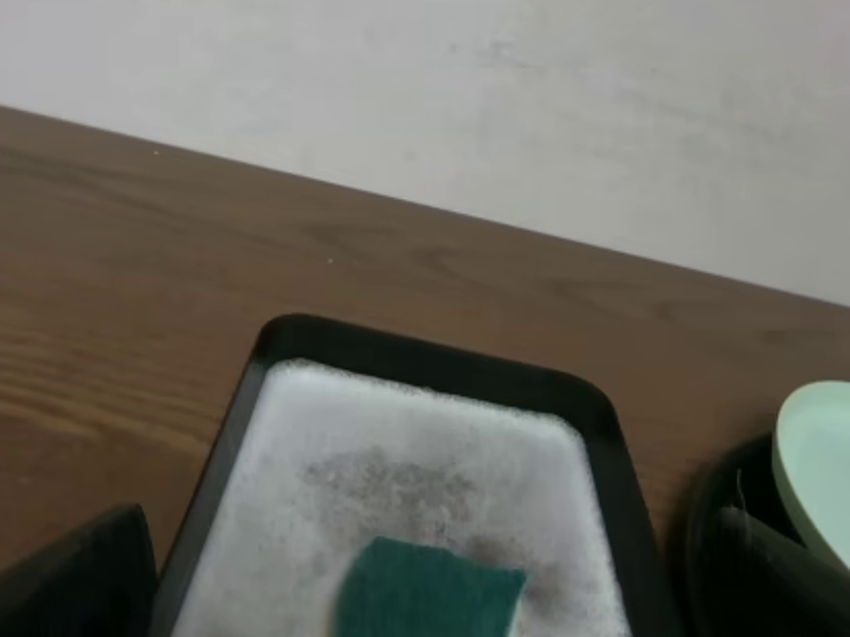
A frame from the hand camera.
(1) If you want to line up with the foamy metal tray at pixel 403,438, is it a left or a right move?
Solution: Should be left.
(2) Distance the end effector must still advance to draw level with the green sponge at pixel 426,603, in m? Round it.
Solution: The green sponge at pixel 426,603 is 0.10 meters ahead.
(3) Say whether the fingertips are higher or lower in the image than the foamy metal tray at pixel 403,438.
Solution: In the image, the fingertips appear lower than the foamy metal tray at pixel 403,438.
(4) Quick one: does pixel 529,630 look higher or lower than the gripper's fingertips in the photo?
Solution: Pixel 529,630 is lower in the photo.
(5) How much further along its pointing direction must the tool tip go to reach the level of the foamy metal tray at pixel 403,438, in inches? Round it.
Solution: Roughly 8 inches.
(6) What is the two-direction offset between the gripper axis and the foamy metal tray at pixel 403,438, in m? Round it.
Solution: The gripper should go 0.01 meters left and 0.13 meters down.
